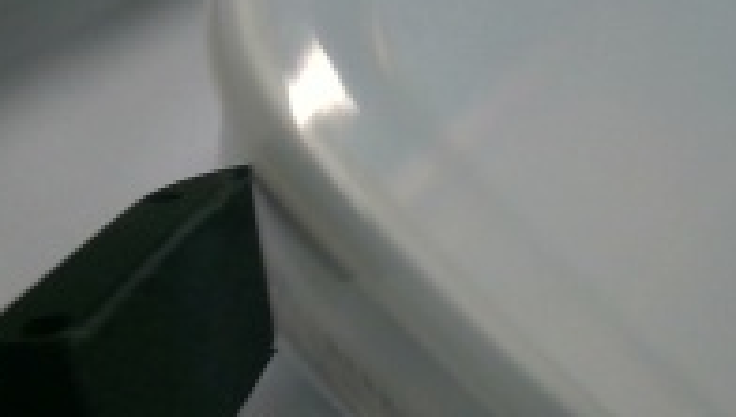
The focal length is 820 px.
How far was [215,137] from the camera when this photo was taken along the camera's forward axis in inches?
6.36

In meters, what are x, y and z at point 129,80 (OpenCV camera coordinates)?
(-0.043, -0.024, 0.164)

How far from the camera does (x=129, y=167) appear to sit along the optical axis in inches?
6.12

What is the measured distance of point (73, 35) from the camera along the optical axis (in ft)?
0.547

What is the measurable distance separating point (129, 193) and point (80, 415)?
8.5 centimetres

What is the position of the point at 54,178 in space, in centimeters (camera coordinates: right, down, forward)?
(-5.2, -0.5, 15.2)

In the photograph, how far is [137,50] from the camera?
0.550 ft

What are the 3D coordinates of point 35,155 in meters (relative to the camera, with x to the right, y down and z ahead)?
(-0.055, -0.009, 0.153)

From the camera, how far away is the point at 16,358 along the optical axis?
0.234 ft

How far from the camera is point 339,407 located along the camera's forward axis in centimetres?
13.6

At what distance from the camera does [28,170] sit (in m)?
0.152

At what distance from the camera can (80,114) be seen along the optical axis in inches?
6.25

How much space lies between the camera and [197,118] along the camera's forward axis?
16.3 centimetres
